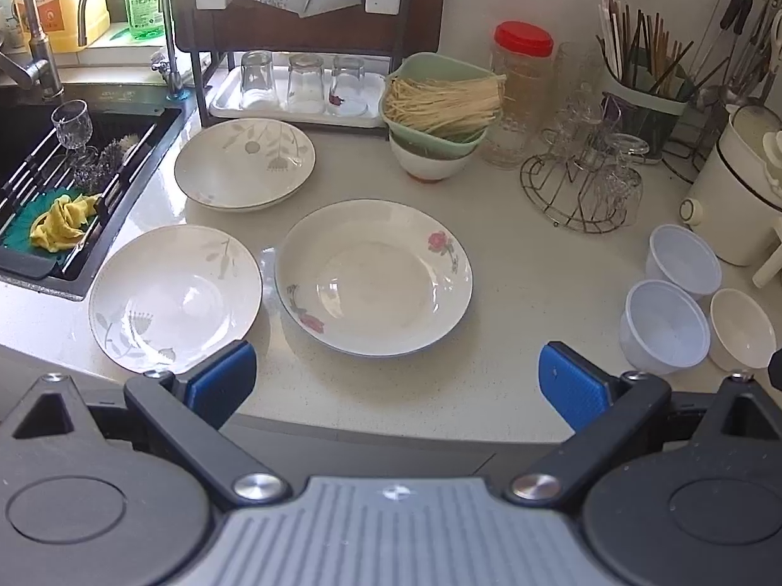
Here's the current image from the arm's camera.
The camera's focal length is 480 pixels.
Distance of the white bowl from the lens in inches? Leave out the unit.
20.1
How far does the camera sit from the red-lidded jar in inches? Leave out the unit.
23.2
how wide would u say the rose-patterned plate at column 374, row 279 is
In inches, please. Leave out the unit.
8.1
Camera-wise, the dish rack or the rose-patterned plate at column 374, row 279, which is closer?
rose-patterned plate
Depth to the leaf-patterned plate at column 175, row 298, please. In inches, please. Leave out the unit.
18.3
